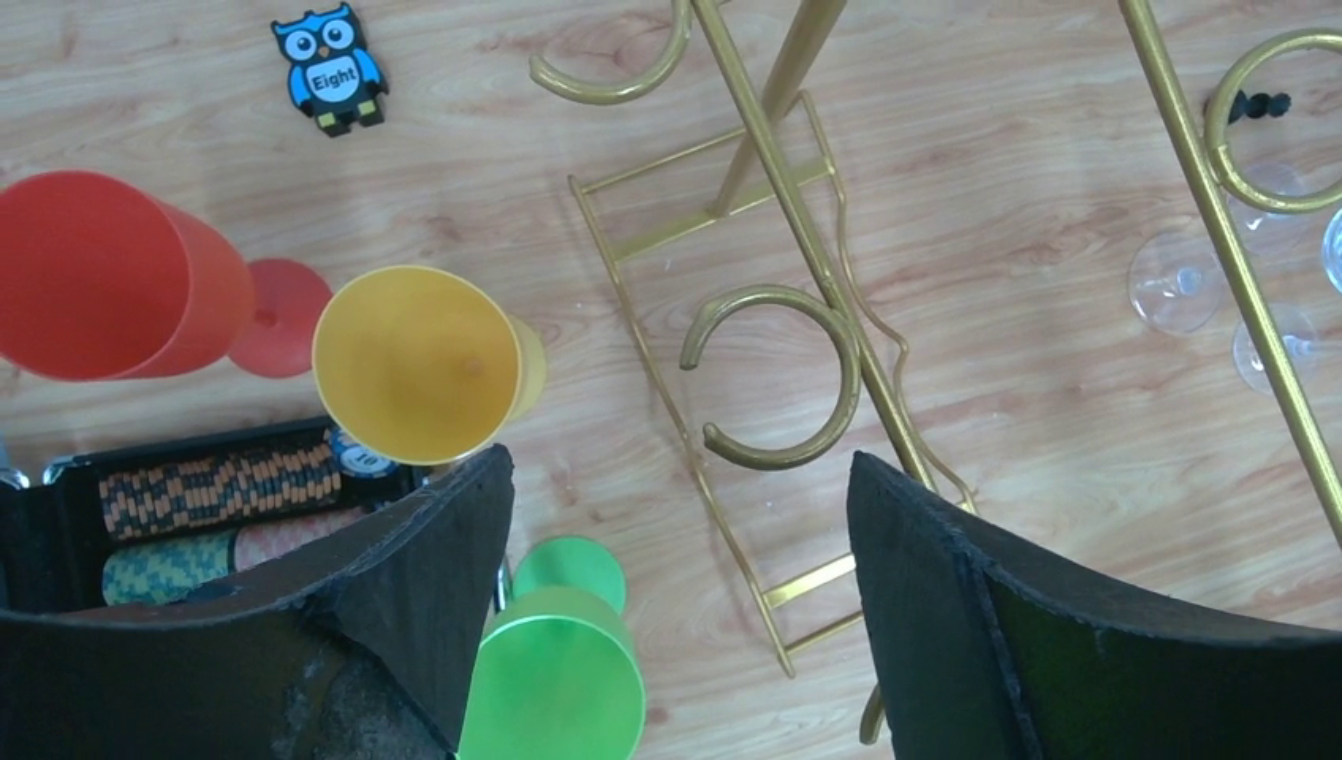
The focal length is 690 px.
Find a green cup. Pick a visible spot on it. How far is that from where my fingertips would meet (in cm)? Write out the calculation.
Where the fingertips would meet: pixel (676, 466), depth ≈ 14.9 cm
Green cup: pixel (570, 562), depth ≈ 44.9 cm
Forward = object depth - fingertip depth = 44.9 - 14.9 = 30.0 cm
Right of the fingertips ≈ -7.3 cm
Down from the fingertips ≈ 9.8 cm
Total distance = √(forward² + right² + down²) = √(30.0² + (-7.3)² + 9.8²) = 32.4 cm
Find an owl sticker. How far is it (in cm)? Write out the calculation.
Location: (337, 83)
Edge pixels: (288, 85), (371, 58)
Size in the image = √((371 - 288)² + (85 - 58)²) = 87 px
Physical size ≈ 5.2 cm
Distance = focal length · physical size / size in the image = 690 · 5.2 / 87 = 41.2 cm
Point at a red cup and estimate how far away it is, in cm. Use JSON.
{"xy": [127, 296], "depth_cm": 32.9}
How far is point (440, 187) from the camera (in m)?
0.439
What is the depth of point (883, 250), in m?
0.471
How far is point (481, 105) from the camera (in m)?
0.441
